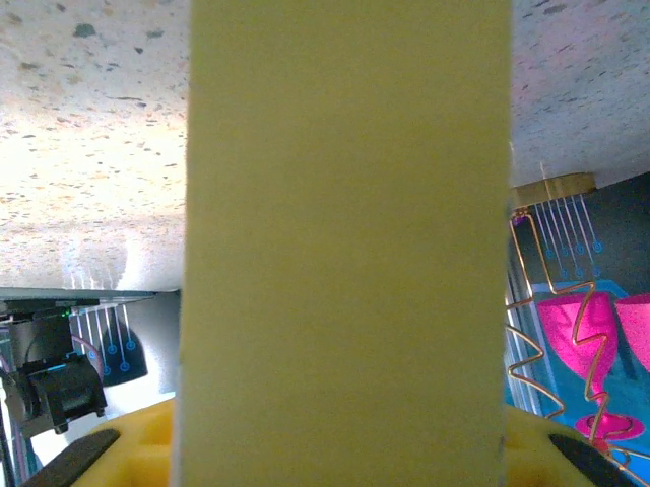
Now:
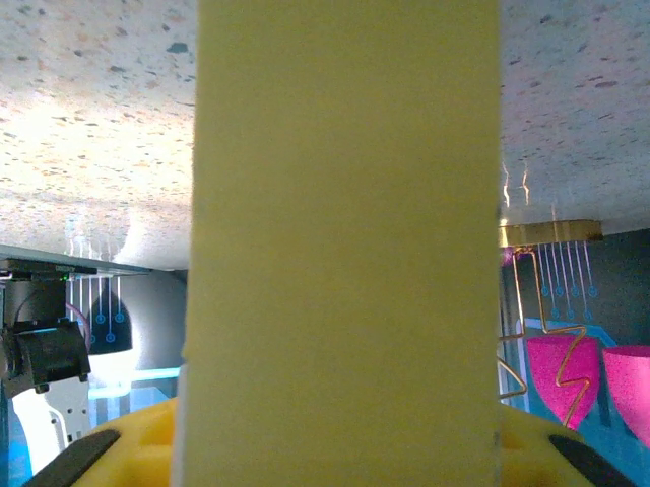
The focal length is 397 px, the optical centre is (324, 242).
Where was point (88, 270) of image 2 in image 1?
[91, 302]
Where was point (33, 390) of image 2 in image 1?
[52, 431]
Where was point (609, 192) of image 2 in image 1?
[594, 138]
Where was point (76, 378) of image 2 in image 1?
[94, 414]
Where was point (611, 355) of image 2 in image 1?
[625, 306]
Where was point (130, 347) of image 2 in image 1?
[145, 373]
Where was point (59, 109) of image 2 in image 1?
out of view
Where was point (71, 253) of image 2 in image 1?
[71, 286]
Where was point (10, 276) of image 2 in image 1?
[11, 319]
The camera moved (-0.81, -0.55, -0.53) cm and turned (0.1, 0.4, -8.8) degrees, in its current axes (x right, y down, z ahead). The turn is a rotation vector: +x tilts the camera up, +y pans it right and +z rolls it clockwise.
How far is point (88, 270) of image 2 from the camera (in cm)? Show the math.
In image 1: (91, 302)
Lens distortion: small
Without the rotation = (91, 302) rotated by (-0.1, -0.4, 8.8) degrees = (81, 266)
Shift in x = 81 − 88 = -7 px, too small to triangulate
Estimated depth ≈ 58.2 cm
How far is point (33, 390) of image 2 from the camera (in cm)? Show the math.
In image 1: (52, 431)
Lens distortion: small
Without the rotation = (52, 431) rotated by (-0.1, -0.4, 8.8) degrees = (22, 388)
Shift in x = 22 − 33 = -11 px
Pixels from centre = 22 − 324 = -302 px
Depth = (focal length × move right − pixels from centre × move ahead) / shift = (397 × (-0.81) − (-302) × (-0.53)) / (-11) = (-321.57 − 160.06) / (-11) = -481.63 / (-11) = 43.8 cm
